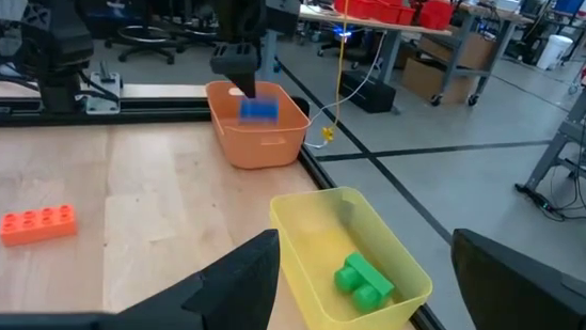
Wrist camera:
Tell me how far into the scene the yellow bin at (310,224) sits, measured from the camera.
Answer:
18.4 inches.
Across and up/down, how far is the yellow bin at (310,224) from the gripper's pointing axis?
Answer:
1.6 inches left / 6.3 inches down.
